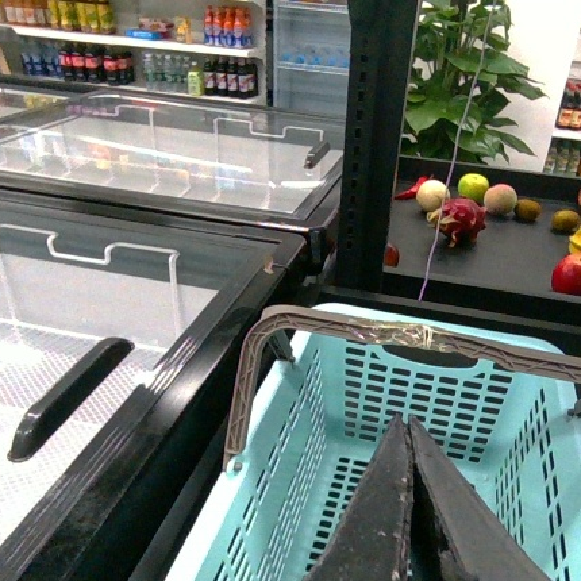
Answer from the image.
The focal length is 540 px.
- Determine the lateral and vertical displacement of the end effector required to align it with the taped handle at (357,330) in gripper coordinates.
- left: 0.002 m and down: 0.127 m
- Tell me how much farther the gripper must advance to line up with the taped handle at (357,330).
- 0.259 m
